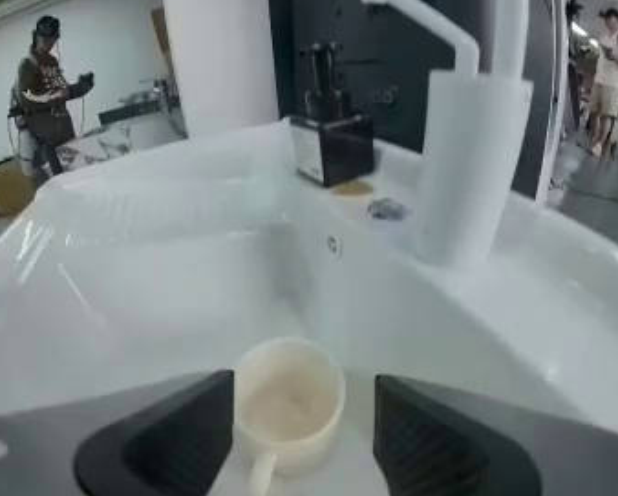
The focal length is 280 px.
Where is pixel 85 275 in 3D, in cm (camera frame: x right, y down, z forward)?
(-25.9, 3.3, 26.7)

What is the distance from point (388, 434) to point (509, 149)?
0.149 metres

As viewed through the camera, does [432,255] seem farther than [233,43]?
No

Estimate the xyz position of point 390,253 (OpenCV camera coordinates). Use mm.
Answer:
(62, 4, 207)

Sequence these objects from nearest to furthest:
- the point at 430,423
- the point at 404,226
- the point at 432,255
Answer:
the point at 430,423, the point at 432,255, the point at 404,226

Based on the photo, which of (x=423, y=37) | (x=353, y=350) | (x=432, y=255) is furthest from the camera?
(x=423, y=37)

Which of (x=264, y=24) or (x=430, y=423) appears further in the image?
(x=264, y=24)

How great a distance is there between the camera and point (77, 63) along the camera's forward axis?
213.7cm

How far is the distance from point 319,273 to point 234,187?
0.240m

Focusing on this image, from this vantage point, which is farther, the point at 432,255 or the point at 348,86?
the point at 348,86

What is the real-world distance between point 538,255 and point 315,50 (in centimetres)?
25.8

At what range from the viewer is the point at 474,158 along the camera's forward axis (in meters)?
0.133

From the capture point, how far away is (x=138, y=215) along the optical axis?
14.29 inches

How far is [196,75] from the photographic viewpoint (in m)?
0.553

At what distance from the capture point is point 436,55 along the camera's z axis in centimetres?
34.3

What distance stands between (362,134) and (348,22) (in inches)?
13.46

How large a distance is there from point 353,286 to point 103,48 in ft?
12.339

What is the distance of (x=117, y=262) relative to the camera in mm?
287

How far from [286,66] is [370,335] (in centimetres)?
69.2

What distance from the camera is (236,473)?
204 millimetres

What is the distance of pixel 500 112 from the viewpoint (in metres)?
0.114

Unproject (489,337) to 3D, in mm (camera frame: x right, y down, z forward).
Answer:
(103, 52, 138)

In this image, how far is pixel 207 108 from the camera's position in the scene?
60.6 centimetres
